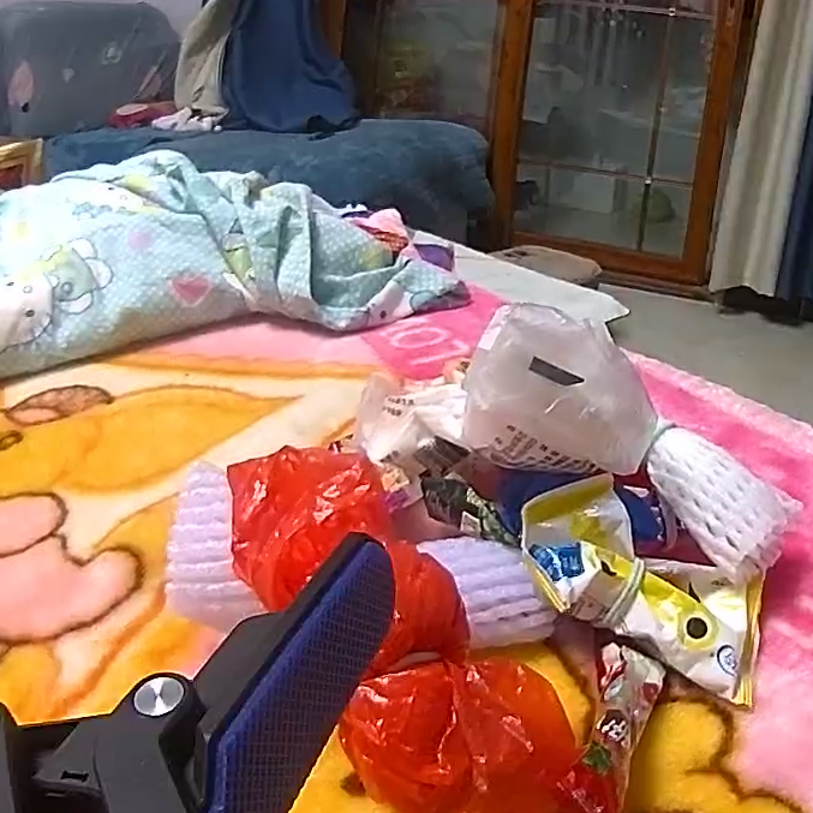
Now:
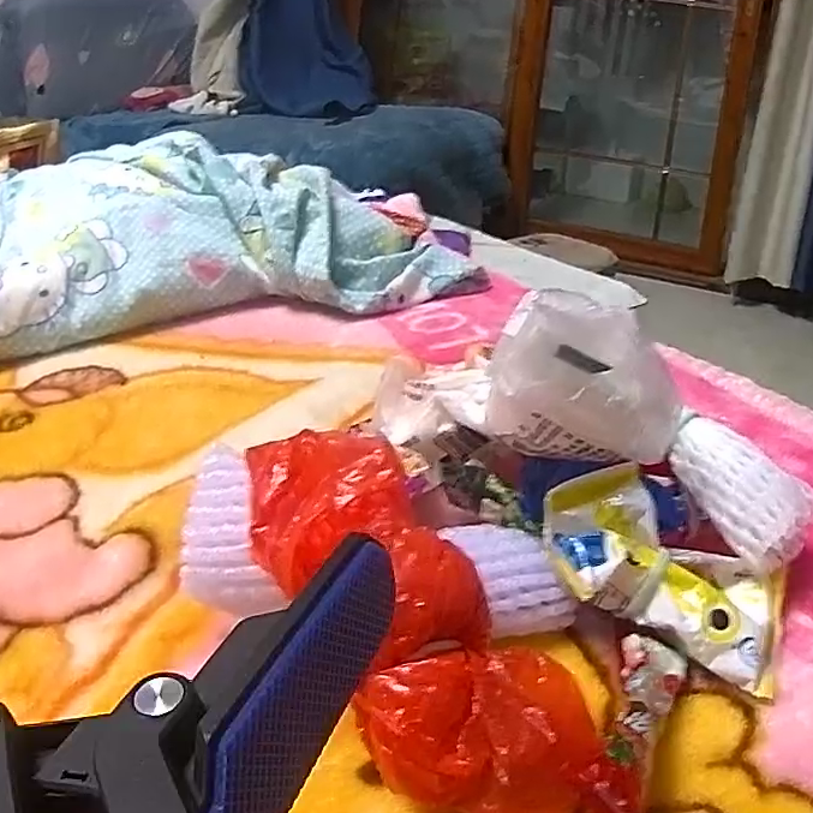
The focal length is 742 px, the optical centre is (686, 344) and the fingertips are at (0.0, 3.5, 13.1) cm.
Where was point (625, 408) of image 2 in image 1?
[598, 420]
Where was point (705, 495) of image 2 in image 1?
[682, 505]
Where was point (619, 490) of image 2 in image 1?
[594, 502]
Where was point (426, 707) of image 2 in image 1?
[405, 718]
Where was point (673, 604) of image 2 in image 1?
[650, 614]
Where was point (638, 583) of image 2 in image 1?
[615, 593]
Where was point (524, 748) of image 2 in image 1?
[502, 757]
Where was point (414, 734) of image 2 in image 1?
[394, 744]
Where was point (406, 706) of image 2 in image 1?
[386, 717]
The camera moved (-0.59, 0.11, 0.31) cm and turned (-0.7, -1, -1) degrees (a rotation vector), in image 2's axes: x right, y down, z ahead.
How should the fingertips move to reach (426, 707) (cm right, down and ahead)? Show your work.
Match in image 1: (405, 718)
Lens distortion: too large to triangulate
Depth by eye: about 17.9 cm
Right of the camera: about -7.2 cm
Down from the camera: about 10.1 cm
Offset = (right, down, depth) - fingertips = (-7.2, 10.1, 17.9) - (0.0, 3.5, 13.1) = (-7.2, 6.6, 4.8) cm
Would closing now pinch that exact spot? no
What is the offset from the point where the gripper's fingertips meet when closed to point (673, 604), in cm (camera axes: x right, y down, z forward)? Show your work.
Match in image 1: (650, 614)
Lens distortion: too large to triangulate
Depth by eye: about 25.9 cm
Right of the camera: about -0.5 cm
Down from the camera: about 9.5 cm
Offset = (right, down, depth) - fingertips = (-0.5, 9.5, 25.9) - (0.0, 3.5, 13.1) = (-0.5, 6.0, 12.8) cm
Would closing now pinch that exact spot? no
